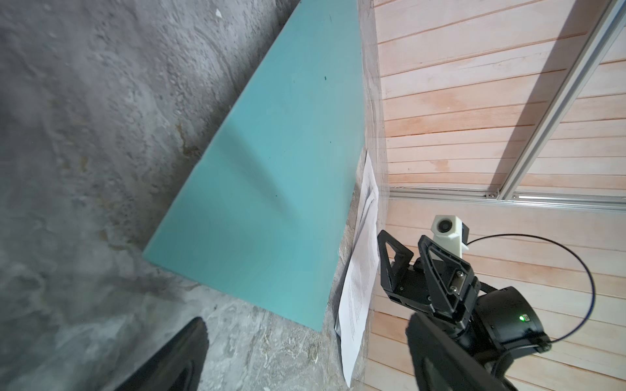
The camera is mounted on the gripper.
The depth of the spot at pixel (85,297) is 7.2 cm.
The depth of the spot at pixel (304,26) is 15.6 cm.
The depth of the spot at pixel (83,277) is 7.2 cm.
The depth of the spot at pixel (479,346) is 29.6 cm.
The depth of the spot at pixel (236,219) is 11.6 cm.
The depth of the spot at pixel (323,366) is 29.2 cm.
